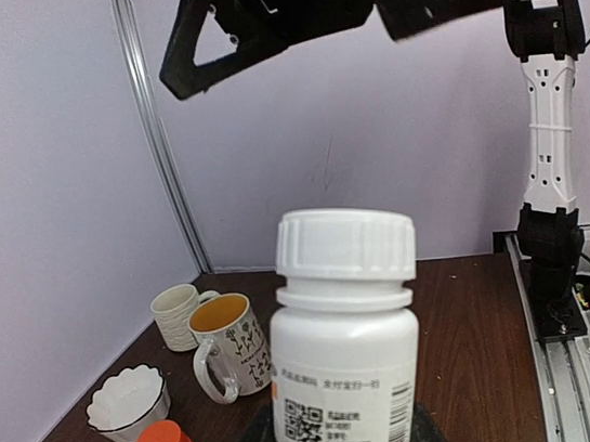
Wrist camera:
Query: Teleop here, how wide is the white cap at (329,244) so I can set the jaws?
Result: ~1.3 cm
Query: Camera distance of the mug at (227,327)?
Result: ~40.7 cm
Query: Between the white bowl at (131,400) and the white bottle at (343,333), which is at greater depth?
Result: The white bowl
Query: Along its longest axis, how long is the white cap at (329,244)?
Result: ~2.7 cm
